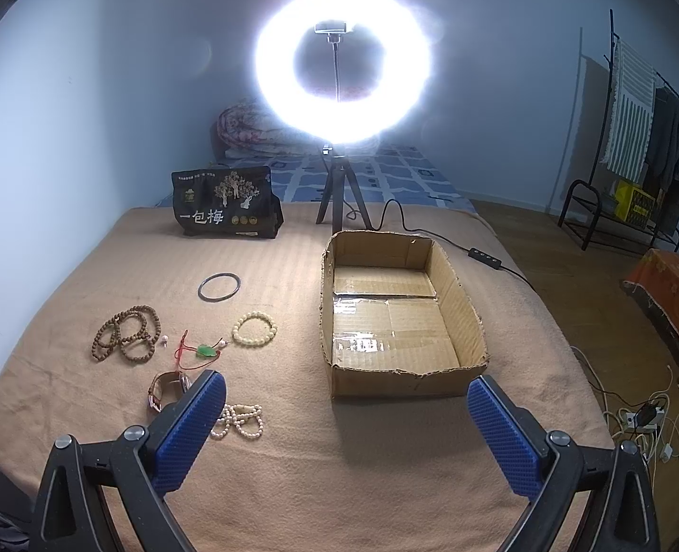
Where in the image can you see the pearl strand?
(240, 421)

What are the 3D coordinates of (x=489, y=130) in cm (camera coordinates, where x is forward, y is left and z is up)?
(154.4, -96.1, 95.7)

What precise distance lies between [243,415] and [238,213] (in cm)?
40.3

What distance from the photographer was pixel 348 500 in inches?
8.03

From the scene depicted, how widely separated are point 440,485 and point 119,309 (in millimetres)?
514

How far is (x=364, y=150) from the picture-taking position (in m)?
1.249

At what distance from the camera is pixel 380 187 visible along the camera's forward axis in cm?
90.4

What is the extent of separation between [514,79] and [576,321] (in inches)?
59.99

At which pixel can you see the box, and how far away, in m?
[400,377], 0.251 m

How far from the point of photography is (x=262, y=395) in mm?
292

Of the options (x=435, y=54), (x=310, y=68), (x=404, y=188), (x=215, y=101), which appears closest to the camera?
(x=310, y=68)

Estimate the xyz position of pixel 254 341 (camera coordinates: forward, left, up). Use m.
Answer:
(0.349, 0.106, -0.081)

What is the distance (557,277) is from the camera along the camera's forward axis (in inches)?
43.87

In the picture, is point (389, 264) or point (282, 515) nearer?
point (282, 515)

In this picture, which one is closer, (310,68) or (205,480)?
(205,480)

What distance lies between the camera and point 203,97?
3.219 feet

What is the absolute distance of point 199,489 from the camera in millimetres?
196

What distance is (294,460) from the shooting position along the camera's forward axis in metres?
0.236

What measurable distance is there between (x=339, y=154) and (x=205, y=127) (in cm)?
93.3
